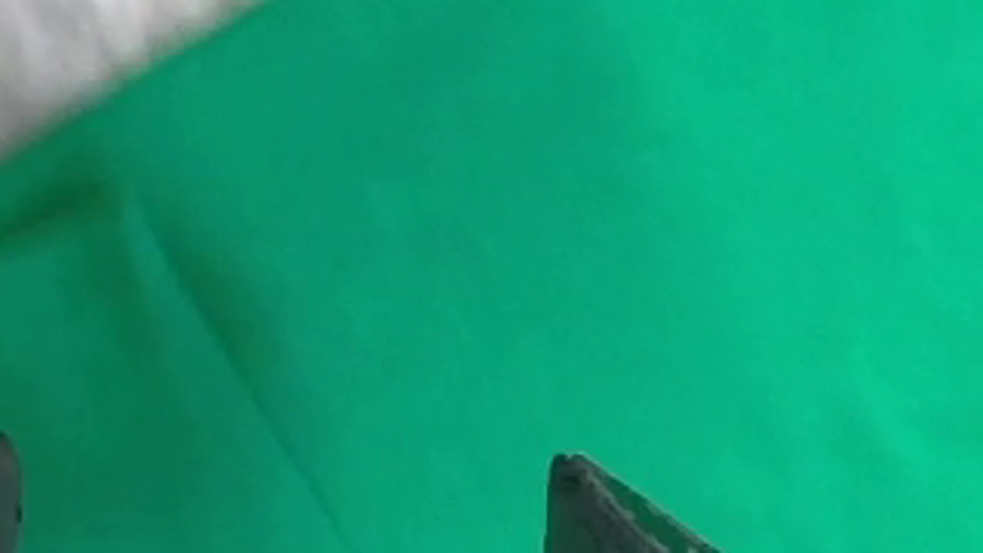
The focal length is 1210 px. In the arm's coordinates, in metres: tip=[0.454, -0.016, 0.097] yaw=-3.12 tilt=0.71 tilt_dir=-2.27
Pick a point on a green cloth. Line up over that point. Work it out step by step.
Green cloth: at (671, 158)
Spot straight below the gripper: (71, 287)
Error right in the image: about 0.139 m
Error up in the image: about 0.010 m
Image right, in the arm's axes = (cos(yaw), sin(yaw)) = (cos(-3.12), sin(-3.12)) = (-1.000, -0.022)
Image up, in the arm's axes = (-sin(yaw), cos(yaw)) = (0.022, -1.000)
Move = error right * image right + error up * image up = 0.139 * (-1.000, -0.022) + 0.010 * (0.022, -1.000) = (-0.139, -0.013) m
Goal = tip + move = (0.454, -0.016) + (-0.139, -0.013) = (0.315, -0.029) m
Length of the move = sqrt((-0.139)^2 + (-0.013)^2) = 0.140 m
Lined up before moving (within 0.02 m)? 0.140 >= 0.02, so no
